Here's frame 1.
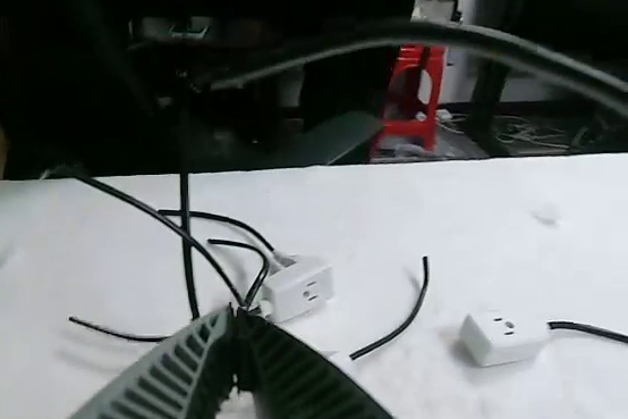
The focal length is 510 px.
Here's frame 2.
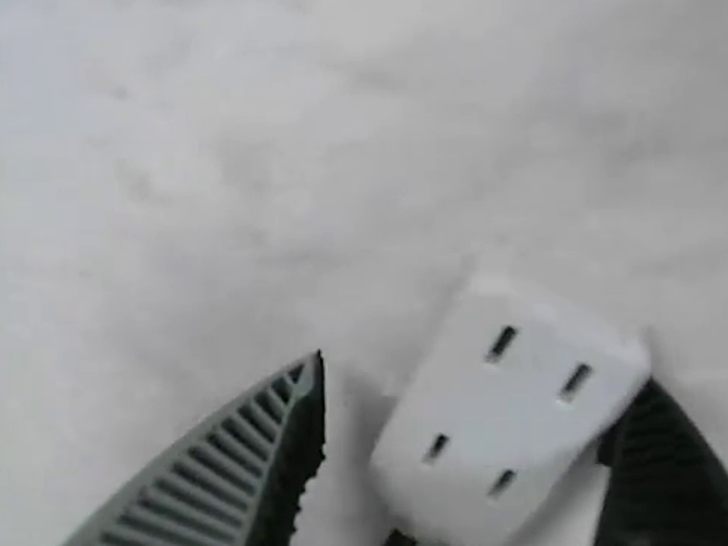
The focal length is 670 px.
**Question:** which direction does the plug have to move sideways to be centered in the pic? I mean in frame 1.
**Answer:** Left

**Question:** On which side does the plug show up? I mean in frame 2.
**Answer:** Right

